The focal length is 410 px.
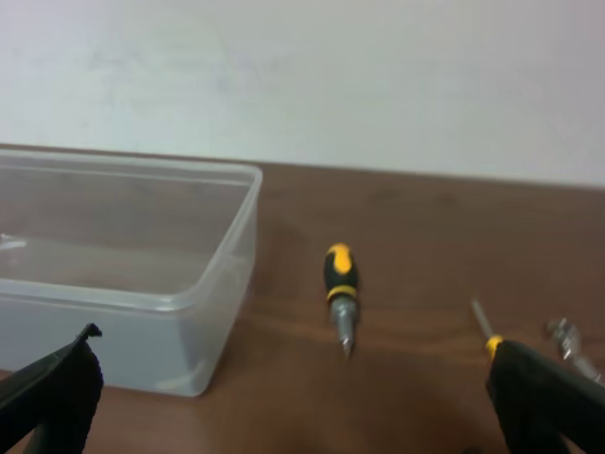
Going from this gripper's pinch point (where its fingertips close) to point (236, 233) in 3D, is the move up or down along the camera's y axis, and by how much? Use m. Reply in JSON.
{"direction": "up", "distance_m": 0.030}

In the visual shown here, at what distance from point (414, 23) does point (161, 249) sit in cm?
39.5

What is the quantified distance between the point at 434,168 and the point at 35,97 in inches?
24.33

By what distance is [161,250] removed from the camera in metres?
0.413

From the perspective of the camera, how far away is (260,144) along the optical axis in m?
0.606

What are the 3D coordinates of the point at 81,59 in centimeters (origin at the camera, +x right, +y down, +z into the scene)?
(-32.0, -24.1, 57.7)

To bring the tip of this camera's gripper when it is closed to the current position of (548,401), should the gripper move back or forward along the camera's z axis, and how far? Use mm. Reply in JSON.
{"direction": "back", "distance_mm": 21}

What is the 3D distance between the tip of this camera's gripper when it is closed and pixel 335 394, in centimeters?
20.6

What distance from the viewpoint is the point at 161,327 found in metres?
0.230

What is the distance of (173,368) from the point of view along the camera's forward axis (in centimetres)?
25.6

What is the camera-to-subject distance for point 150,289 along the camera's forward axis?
14.47 inches

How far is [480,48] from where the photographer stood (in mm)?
501

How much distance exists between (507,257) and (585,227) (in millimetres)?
133

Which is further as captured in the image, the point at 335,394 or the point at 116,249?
the point at 116,249

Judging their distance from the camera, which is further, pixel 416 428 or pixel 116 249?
pixel 116 249

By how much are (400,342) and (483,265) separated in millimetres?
147

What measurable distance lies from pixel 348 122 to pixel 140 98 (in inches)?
12.09

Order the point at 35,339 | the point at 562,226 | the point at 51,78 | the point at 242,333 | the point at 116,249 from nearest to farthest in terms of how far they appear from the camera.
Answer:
the point at 35,339
the point at 242,333
the point at 116,249
the point at 562,226
the point at 51,78

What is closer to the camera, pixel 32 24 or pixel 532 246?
pixel 532 246

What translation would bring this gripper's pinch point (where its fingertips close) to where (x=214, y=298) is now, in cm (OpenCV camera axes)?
(-5.2, 1.0, 15.8)

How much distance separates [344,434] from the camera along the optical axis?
0.843 ft

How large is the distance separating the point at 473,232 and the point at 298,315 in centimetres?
23.8

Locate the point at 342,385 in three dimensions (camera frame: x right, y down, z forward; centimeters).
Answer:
(2.8, 11.1, 28.8)

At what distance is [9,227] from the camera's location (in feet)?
1.397

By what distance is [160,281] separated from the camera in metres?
0.377

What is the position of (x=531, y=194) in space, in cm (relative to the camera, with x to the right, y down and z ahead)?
(30.3, -4.3, 54.7)

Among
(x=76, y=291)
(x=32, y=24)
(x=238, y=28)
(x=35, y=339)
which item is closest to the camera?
(x=76, y=291)
